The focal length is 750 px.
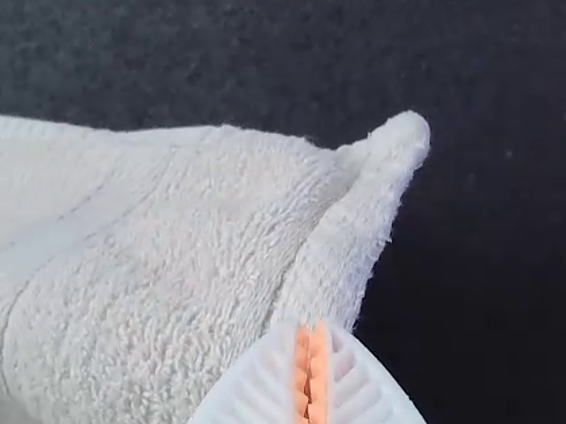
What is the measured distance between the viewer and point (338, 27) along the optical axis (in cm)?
22.7

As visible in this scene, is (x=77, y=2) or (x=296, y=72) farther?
(x=77, y=2)

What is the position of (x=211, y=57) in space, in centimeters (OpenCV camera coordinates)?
(-2.4, -5.1, 23.9)

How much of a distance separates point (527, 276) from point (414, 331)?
0.113 feet

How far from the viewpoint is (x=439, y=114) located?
209mm

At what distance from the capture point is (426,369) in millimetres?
193

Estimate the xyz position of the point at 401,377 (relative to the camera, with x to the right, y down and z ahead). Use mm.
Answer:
(32, 45, 195)

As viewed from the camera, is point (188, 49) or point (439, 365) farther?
point (188, 49)

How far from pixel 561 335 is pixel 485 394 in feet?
0.084

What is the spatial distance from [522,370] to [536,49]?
3.66 inches

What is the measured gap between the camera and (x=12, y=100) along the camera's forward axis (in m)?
0.265

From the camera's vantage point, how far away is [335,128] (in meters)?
0.218

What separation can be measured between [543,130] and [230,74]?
0.100 m

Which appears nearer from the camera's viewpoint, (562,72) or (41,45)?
(562,72)

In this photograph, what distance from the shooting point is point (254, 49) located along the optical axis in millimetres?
234

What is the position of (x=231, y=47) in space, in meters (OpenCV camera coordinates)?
(-0.017, -0.053, 0.238)

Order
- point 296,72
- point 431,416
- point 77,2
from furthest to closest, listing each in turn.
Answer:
point 77,2 → point 296,72 → point 431,416

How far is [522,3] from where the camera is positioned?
0.685 ft

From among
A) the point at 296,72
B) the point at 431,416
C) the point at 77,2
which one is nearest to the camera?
the point at 431,416

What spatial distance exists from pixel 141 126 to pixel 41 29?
0.232 ft

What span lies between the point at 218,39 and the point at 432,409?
13.5cm

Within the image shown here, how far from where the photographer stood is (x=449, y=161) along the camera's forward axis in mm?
205

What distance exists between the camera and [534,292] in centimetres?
18.9
